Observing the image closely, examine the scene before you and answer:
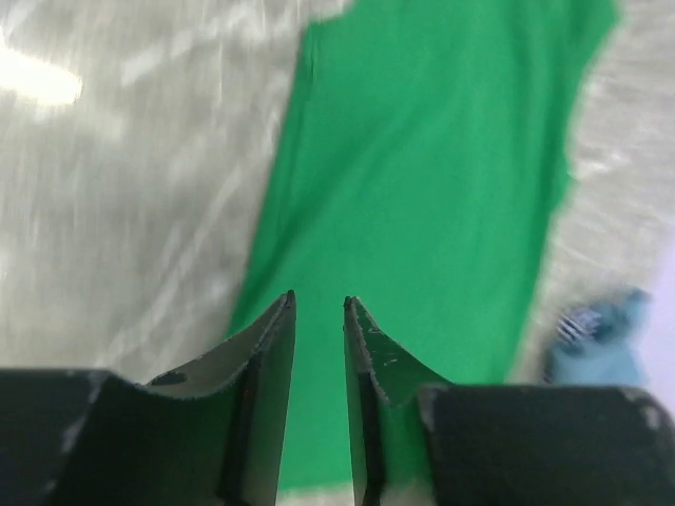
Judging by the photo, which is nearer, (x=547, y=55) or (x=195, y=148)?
(x=195, y=148)

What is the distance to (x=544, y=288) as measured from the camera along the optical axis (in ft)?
1.585

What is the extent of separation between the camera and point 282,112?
257 mm

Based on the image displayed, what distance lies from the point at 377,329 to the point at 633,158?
1.888 feet

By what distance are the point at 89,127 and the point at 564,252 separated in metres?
0.492

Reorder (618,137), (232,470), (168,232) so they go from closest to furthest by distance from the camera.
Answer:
1. (232,470)
2. (168,232)
3. (618,137)

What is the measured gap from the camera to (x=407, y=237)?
0.334m

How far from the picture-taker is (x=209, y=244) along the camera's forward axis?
253 mm

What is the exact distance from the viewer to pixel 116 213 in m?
0.221

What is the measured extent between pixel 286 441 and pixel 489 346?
0.245 m

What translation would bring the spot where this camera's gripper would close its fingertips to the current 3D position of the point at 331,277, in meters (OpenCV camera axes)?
(0.003, -0.002, 0.154)

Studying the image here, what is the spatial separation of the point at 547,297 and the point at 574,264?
0.059 meters

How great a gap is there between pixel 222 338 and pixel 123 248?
8.6cm

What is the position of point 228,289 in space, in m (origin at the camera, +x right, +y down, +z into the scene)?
(-0.070, 0.022, 0.268)

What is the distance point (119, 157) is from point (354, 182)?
0.150m

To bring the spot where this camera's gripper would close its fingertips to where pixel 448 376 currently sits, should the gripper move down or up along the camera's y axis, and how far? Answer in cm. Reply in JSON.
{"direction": "down", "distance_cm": 10.6}

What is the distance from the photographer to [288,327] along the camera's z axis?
136 millimetres

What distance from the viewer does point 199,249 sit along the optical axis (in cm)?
25.1

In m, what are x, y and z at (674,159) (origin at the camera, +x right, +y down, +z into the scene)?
(0.492, -0.140, 0.593)

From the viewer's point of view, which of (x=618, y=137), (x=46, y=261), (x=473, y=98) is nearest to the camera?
(x=46, y=261)

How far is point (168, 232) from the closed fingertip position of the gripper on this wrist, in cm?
13.1

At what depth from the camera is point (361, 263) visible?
12.35 inches

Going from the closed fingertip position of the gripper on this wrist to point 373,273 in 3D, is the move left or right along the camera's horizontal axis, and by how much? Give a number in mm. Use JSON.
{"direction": "right", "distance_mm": 36}

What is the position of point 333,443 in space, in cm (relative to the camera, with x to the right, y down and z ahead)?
(-0.2, 16.0, 35.1)

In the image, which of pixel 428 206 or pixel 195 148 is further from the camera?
pixel 428 206

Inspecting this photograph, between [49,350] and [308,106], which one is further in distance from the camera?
[308,106]

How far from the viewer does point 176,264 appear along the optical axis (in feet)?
0.805
